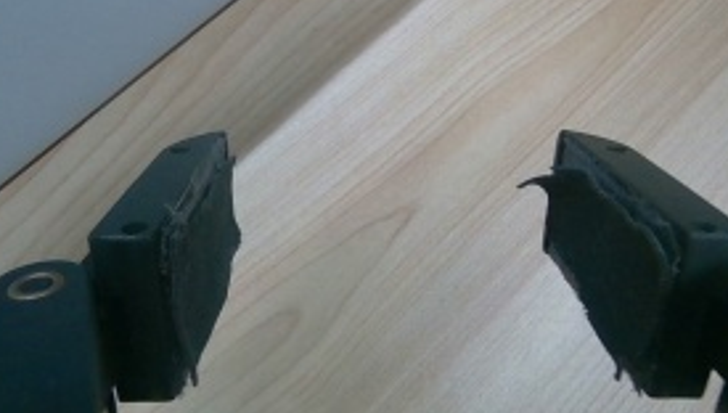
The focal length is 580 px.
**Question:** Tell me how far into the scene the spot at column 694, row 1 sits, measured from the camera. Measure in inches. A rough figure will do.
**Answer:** ~9 in.

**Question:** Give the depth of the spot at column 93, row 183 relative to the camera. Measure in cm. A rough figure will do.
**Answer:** ~18 cm.

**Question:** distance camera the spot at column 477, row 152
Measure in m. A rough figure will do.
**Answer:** ~0.19 m.

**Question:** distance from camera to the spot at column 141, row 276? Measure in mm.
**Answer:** ~71 mm.

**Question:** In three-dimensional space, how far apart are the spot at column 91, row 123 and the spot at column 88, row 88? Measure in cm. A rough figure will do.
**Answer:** ~2 cm.

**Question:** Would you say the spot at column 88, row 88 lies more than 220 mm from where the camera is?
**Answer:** No.

